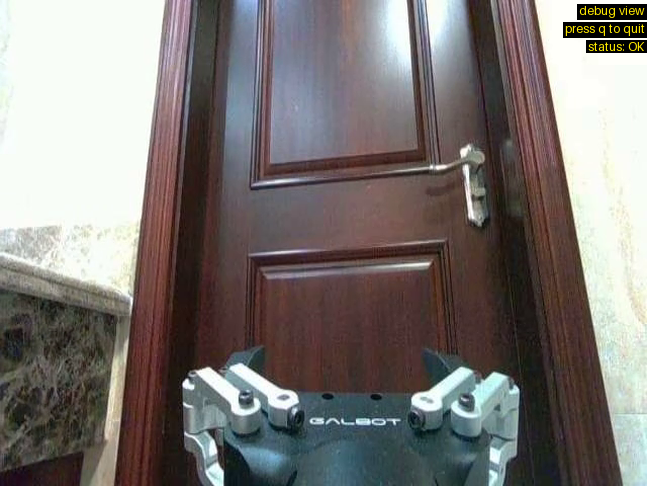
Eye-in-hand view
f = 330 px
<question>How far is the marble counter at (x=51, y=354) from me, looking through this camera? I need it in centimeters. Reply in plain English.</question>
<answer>The marble counter at (x=51, y=354) sits about 50 cm away.</answer>
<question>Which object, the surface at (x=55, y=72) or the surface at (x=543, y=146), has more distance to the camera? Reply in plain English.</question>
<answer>The surface at (x=55, y=72) sits farther back.</answer>
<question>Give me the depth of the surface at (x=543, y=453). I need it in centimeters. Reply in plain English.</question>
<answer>The surface at (x=543, y=453) sits about 57 cm away.</answer>
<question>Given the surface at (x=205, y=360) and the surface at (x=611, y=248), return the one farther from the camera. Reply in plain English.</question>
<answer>The surface at (x=205, y=360) is the farther one.</answer>
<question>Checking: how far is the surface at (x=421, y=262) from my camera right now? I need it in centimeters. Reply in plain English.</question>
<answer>Approximately 70 cm.</answer>
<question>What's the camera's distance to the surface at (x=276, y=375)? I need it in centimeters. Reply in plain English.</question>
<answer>It's roughly 70 cm from the lens.</answer>
